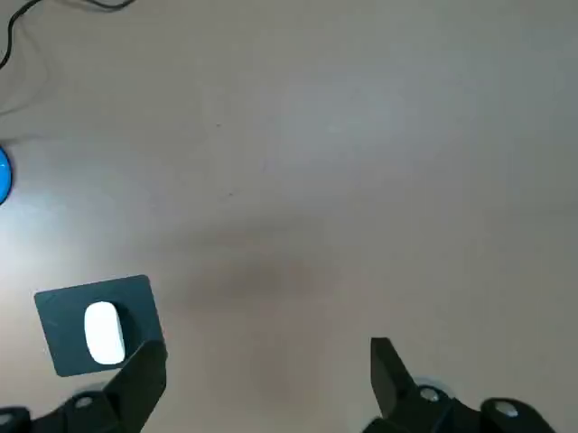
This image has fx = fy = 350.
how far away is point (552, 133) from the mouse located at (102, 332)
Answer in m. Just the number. 0.808
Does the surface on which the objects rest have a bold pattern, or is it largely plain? The surface is largely plain, with soft reflections of light upon it.
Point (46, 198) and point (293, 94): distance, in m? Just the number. 0.446
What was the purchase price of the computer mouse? The photo cannot show its price.
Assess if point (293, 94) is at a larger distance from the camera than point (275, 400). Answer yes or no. no
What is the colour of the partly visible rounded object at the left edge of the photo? The rounded object at the left edge is blue.
